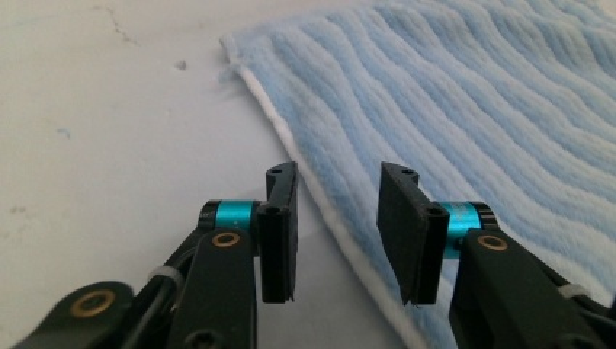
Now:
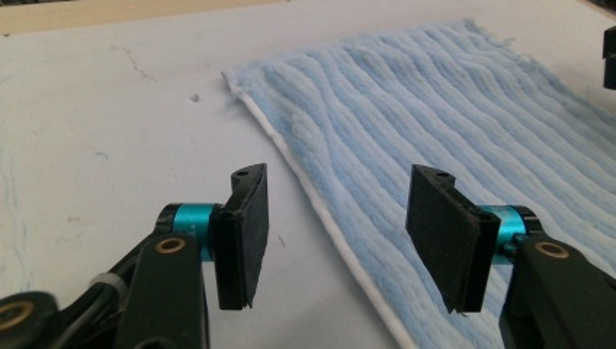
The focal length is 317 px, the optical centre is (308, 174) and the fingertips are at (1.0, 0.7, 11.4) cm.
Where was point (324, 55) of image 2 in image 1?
[349, 18]
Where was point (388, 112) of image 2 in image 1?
[432, 88]
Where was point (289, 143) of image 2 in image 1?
[295, 132]
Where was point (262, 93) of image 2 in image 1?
[266, 67]
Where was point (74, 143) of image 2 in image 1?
[35, 118]
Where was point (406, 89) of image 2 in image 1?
[453, 57]
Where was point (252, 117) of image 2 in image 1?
[250, 94]
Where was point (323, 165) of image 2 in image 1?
[338, 167]
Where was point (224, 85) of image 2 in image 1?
[222, 55]
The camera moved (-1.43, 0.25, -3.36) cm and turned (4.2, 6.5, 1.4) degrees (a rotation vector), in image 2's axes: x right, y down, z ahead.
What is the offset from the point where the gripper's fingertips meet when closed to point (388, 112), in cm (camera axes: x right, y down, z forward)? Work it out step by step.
Match in image 1: (432, 88)
Lens distortion: small
With the camera's turn undone = (432, 88) rotated by (-4.2, -6.5, -1.4) degrees = (389, 113)
Parallax in x = 389 - 388 = 1 px, too small to triangulate
Depth by eye ≈ 20.9 cm
Right of the camera = (x - centre x) * depth / focal length = (388 - 308) * 20.9 / 317 = 5.3 cm
Down from the camera = (y - centre y) * depth / focal length = (112 - 174) * 20.9 / 317 = -4.1 cm
From the fingertips = (right, down, depth) - fingertips = (5.3, -4.1, 20.9) - (1.0, 0.7, 11.4) = (4.3, -4.8, 9.5) cm
If I closed now, would that point be between the fingertips? no
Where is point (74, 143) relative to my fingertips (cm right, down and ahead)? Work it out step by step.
Match in image 1: (35, 118)
Lens distortion: small
With the camera's turn undone = (35, 118) rotated by (-4.2, -6.5, -1.4) degrees = (-33, 144)
Parallax in x = -33 - 74 = -107 px
Pixels from centre = -33 - 308 = -341 px
Depth = (focal length * move right - pixels from centre * move ahead) / parallax = (317 * (-1.43) - (-341) * (-3.36)) / (-107) = (-453.31 - 1145.76) / (-107) = -1599.07 / (-107) = 14.9 cm
Right of the camera = (x - centre x) * depth / focal length = (74 - 308) * 14.9 / 317 = -11.0 cm
Down from the camera = (y - centre y) * depth / focal length = (143 - 174) * 14.9 / 317 = -1.5 cm
From the fingertips = (right, down, depth) - fingertips = (-11.0, -1.5, 14.9) - (1.0, 0.7, 11.4) = (-12.0, -2.2, 3.5) cm
If I closed now, would that point be between the fingertips? no
